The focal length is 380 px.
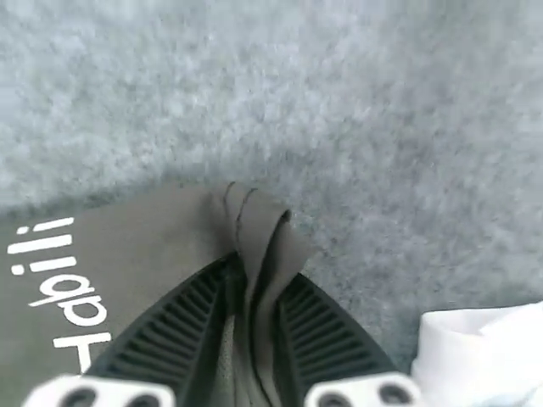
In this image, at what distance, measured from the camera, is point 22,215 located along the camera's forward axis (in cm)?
13.7

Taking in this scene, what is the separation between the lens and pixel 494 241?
5.83 inches

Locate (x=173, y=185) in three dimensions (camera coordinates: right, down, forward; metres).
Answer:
(-0.033, -0.005, 0.135)

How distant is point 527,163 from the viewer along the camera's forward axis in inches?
5.77

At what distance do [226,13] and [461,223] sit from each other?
0.380 feet

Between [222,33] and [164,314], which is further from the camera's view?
[222,33]

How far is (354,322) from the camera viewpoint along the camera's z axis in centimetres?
9.8

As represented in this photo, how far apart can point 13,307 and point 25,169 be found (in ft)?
0.16

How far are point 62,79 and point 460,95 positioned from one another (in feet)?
0.47

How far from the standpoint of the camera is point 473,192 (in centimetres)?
14.6

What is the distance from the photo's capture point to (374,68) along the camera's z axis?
0.14m

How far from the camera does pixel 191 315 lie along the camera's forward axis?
0.323 feet

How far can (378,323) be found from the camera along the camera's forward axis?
14.6 centimetres

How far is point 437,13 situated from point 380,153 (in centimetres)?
5.4

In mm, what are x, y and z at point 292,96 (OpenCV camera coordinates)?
(9, -37, 139)

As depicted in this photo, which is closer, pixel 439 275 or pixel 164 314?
pixel 164 314

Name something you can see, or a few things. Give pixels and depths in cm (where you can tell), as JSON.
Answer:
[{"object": "dark olive fabric shirt", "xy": [128, 255], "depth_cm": 13.0}, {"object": "white folded cloth", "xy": [484, 348]}]
